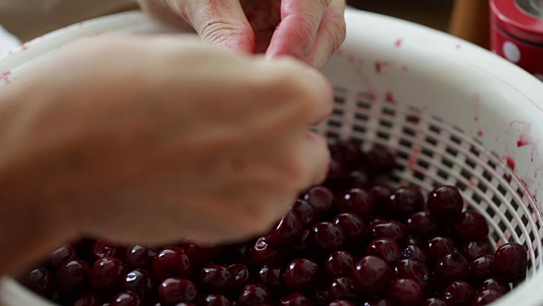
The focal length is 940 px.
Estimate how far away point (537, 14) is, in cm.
49.5
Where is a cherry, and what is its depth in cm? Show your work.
Position in the image: (173, 263)
Opposite edges: (153, 262), (193, 265)
Apparent size = sqrt((193 - 153)^2 + (265 - 262)^2) = 40 px
Real size ≈ 1.9 cm
Distance from the camera = focal length * real size / apparent size = 940 * 1.9 / 40 = 44.6 cm
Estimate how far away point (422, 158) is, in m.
0.520
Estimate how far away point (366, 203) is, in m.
0.482
